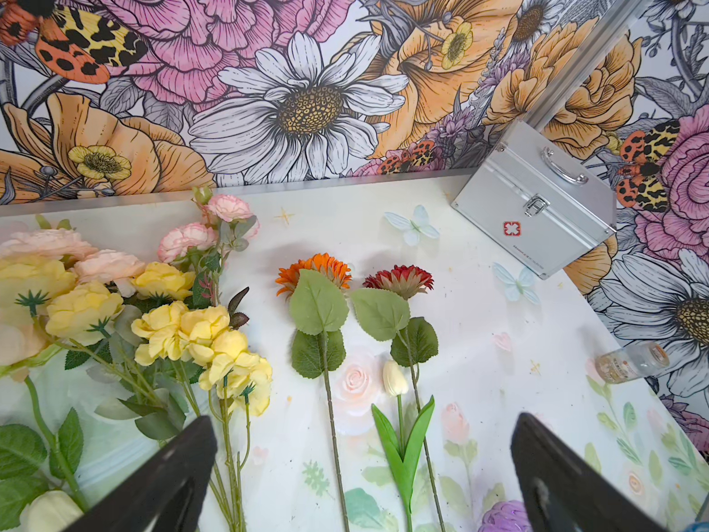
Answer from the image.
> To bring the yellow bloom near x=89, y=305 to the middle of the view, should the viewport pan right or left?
left
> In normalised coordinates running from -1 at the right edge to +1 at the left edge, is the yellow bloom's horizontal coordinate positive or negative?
positive
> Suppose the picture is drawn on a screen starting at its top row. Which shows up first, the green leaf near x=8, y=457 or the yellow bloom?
the yellow bloom
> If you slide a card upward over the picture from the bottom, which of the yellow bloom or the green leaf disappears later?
the yellow bloom
